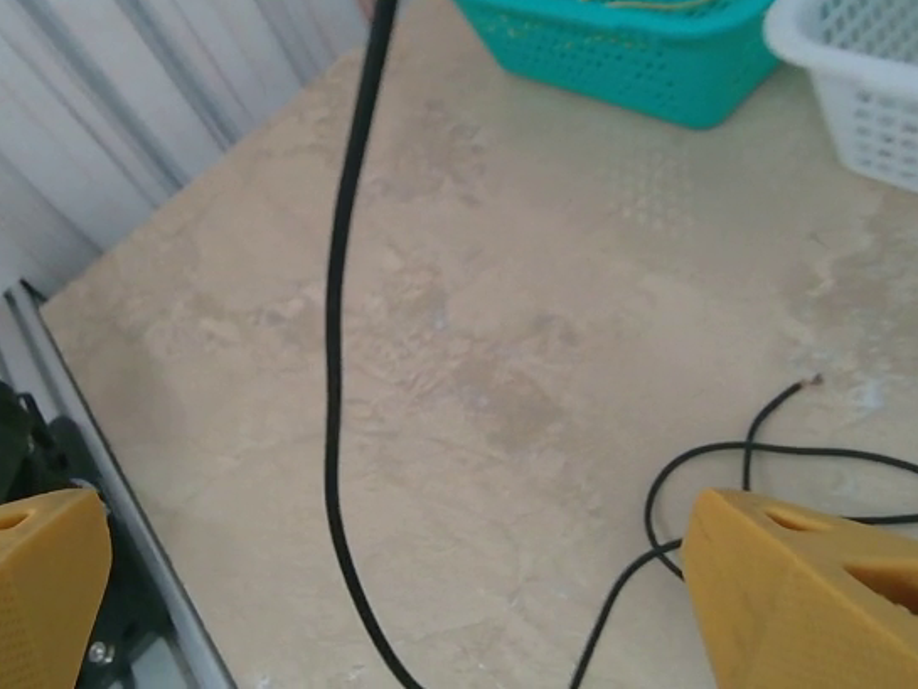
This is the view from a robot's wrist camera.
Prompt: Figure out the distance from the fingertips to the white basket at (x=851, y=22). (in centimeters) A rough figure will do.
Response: 39

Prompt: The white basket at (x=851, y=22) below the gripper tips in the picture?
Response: no

